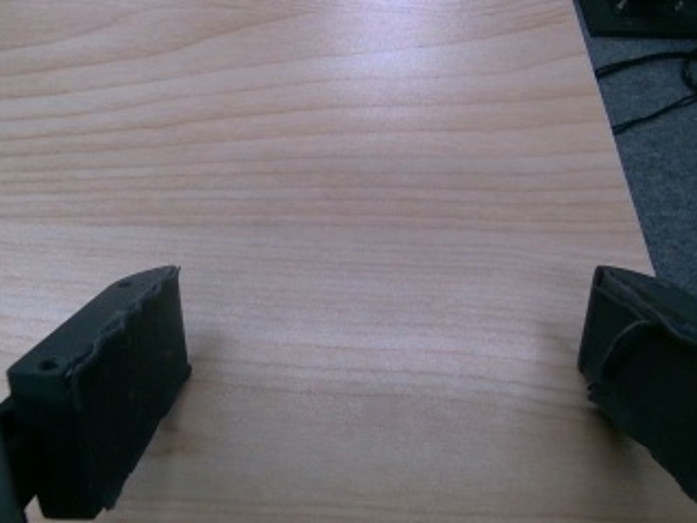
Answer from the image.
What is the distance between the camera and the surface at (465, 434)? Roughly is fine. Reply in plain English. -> That's 4 inches.
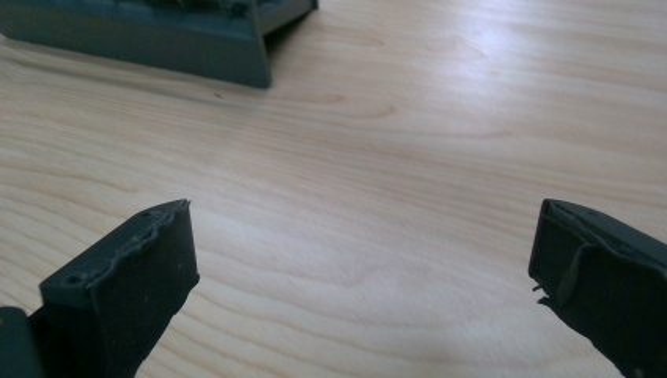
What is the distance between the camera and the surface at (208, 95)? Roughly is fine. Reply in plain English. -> That's 9 inches.
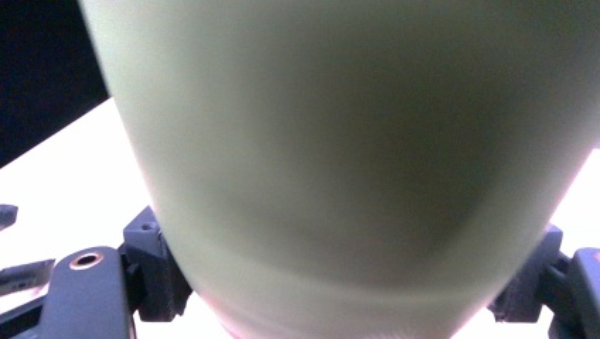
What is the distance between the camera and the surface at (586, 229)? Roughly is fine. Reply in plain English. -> That's 11 inches.
